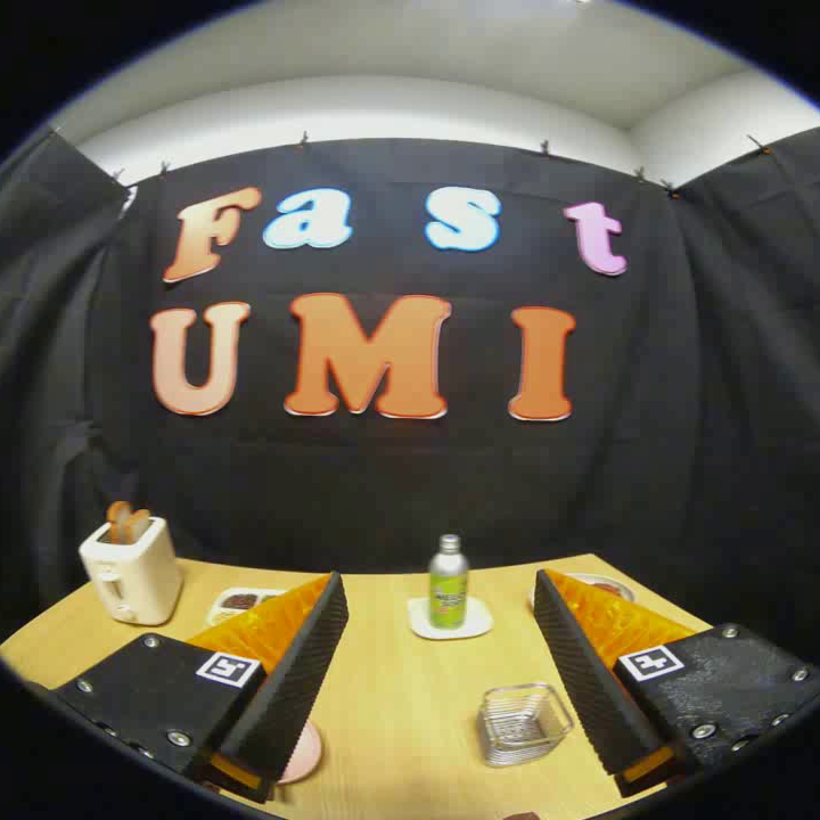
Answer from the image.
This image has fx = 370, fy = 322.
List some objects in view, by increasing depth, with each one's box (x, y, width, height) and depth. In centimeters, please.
1. green bottle: [428, 534, 41, 96]; 49.9 cm
2. white plate: [408, 597, 86, 43]; 54.0 cm
3. orange letter: [163, 187, 98, 95]; 72.4 cm
4. orange letter: [150, 302, 101, 114]; 75.2 cm
5. blue letter: [263, 188, 89, 61]; 75.9 cm
6. blue letter: [425, 187, 75, 65]; 80.1 cm
7. orange letter: [285, 293, 166, 126]; 80.7 cm
8. purple letter: [564, 202, 62, 74]; 83.8 cm
9. orange letter: [508, 306, 67, 115]; 85.2 cm

